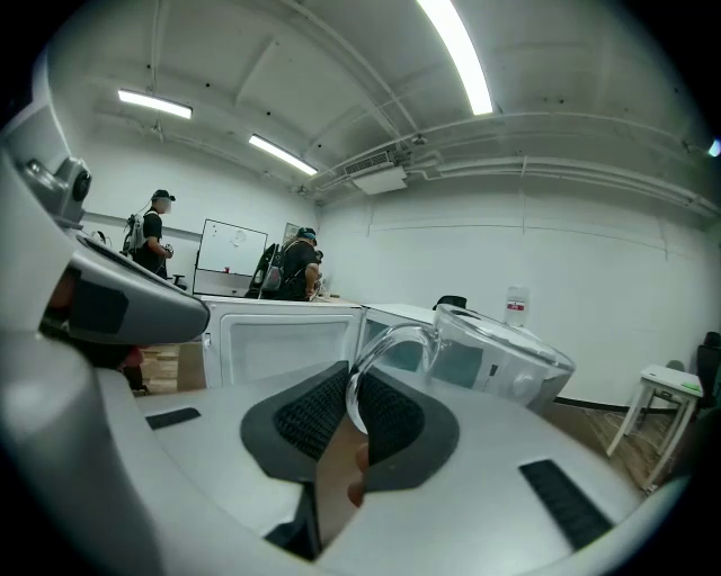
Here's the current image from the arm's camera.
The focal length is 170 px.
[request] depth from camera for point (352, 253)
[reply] About 3.592 metres from the camera.
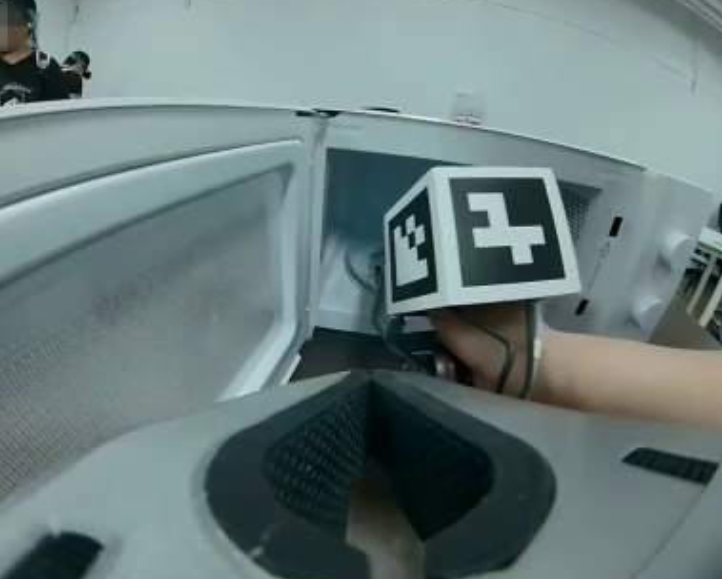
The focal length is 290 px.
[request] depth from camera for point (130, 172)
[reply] About 0.074 metres from the camera.
